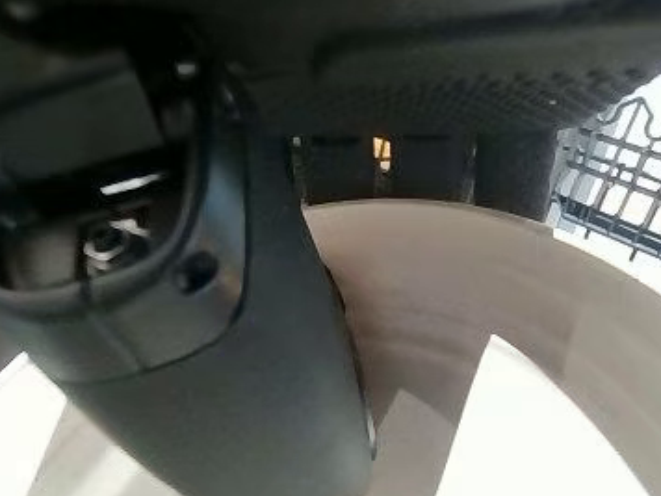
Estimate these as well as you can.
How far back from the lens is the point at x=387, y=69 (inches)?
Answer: Around 2.4in
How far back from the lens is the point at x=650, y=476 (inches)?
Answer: Around 3.5in
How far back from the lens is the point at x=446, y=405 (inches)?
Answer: Around 4.3in
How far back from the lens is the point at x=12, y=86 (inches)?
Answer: Around 2.2in
